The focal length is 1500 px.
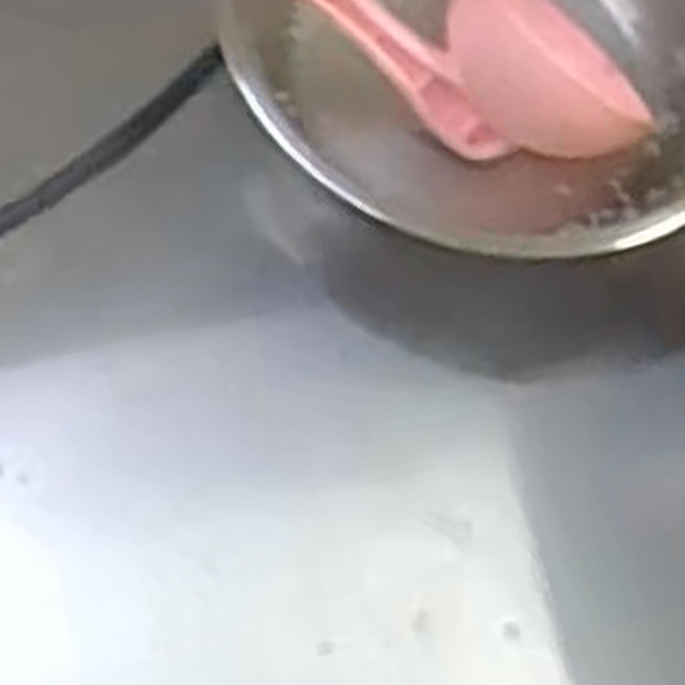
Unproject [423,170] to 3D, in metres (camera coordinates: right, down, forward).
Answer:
(0.036, -0.076, 0.667)

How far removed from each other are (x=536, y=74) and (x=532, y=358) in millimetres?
132

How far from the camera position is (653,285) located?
0.68 meters

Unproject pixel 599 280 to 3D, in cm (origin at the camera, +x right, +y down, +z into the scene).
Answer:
(11.4, -2.8, 67.7)

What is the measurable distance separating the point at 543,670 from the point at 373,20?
0.27m

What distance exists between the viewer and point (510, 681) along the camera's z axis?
57.5cm

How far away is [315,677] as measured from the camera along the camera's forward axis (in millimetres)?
570

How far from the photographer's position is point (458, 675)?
57.5 centimetres

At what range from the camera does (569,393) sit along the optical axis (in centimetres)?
68.2

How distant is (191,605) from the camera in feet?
1.90

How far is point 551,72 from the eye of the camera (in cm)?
62.1

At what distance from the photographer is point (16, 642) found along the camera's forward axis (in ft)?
1.86

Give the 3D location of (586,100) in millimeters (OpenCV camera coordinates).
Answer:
(100, -100, 624)

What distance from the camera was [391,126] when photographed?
661 millimetres
